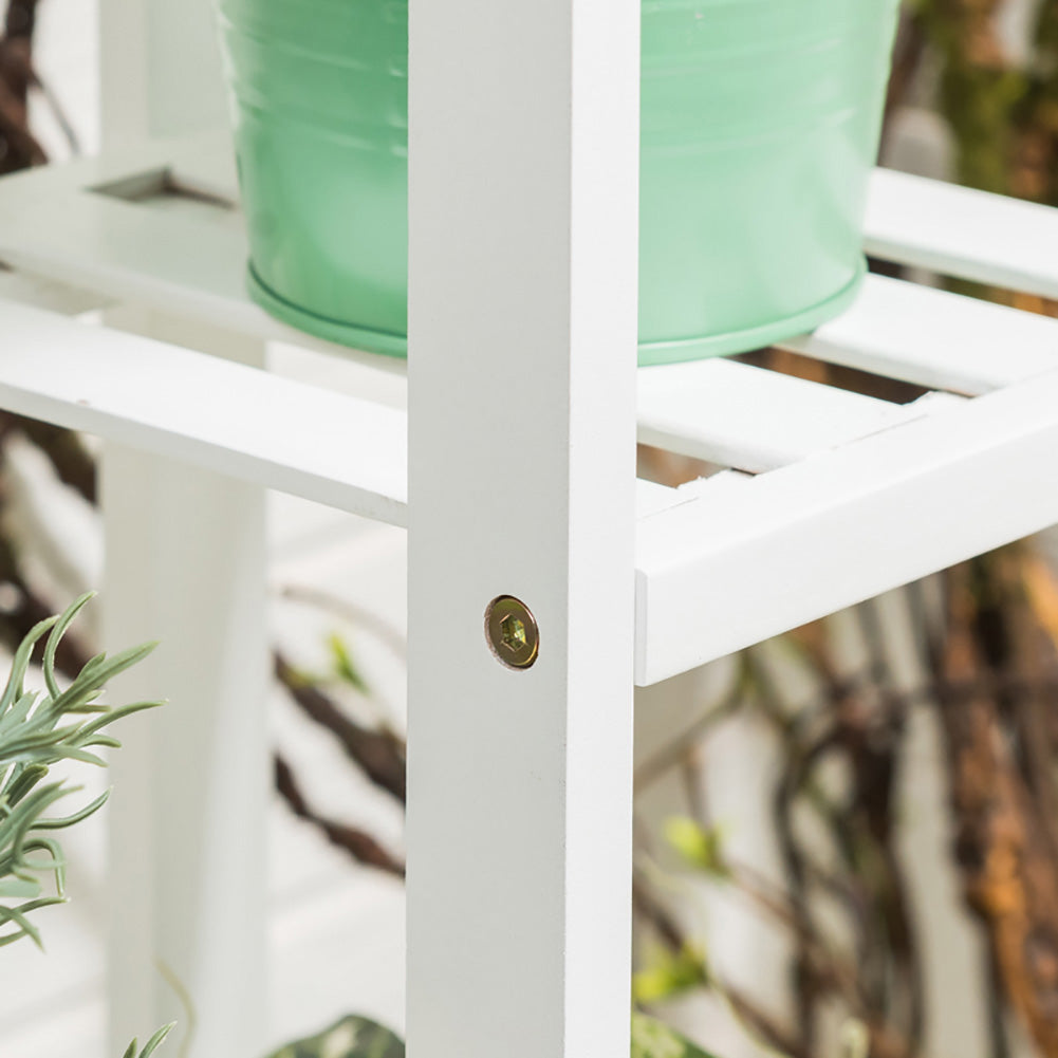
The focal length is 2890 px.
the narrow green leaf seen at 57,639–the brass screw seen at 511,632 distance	8 cm.
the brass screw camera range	50 cm.
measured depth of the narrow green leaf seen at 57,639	49 cm.
